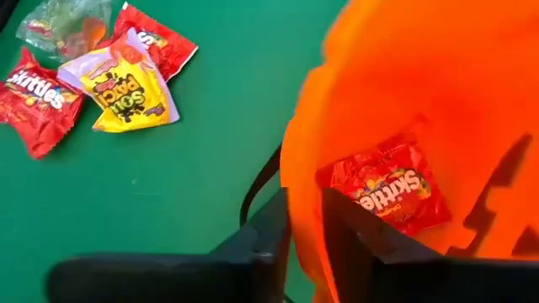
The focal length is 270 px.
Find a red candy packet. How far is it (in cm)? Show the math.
Pixel: (40, 101)
Endpoints: (5, 81), (65, 132)
Apparent size = sqrt((65 - 5)^2 + (132 - 81)^2) = 79 px
Real size: about 6.4 cm
Depth = focal length * real size / apparent size = 270 * 6.4 / 79 = 21.9 cm
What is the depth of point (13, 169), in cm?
21.9
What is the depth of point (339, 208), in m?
0.08
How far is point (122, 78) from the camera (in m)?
0.21
